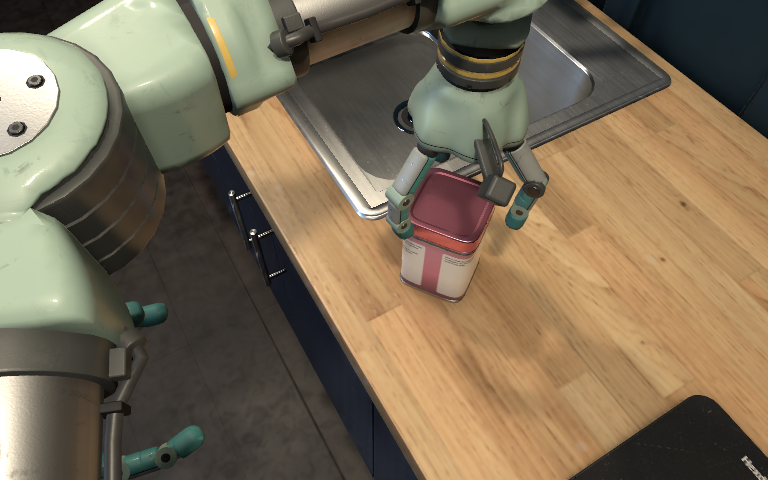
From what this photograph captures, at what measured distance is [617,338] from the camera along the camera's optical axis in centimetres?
60.7

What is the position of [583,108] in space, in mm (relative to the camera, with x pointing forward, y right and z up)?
(798, 272, 179)

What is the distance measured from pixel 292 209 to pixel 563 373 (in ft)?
1.157

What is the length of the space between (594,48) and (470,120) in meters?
0.555

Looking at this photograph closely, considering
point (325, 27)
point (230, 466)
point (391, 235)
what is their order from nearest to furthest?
point (325, 27) → point (391, 235) → point (230, 466)

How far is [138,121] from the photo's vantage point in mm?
260

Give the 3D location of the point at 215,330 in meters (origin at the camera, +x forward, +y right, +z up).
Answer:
(1.600, -0.461, -0.247)

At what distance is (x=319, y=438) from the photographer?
56.68 inches

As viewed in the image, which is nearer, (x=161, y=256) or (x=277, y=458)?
(x=277, y=458)

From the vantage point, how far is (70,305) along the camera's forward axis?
0.666ft

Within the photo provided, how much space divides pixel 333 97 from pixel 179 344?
0.878 m

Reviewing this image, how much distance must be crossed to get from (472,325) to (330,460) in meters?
0.938

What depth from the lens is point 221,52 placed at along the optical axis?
0.890 ft

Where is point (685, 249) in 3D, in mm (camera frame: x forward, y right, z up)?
(672, 346, -11)

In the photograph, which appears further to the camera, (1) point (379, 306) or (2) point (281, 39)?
(1) point (379, 306)

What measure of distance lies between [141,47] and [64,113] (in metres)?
0.050

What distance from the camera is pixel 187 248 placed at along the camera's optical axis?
175.1 centimetres

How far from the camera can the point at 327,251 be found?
26.12 inches

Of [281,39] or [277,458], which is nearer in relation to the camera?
[281,39]

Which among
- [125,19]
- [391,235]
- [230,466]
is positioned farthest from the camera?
[230,466]

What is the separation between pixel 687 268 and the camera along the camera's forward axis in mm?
657

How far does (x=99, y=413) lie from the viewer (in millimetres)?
223

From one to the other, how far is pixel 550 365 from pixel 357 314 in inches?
8.01
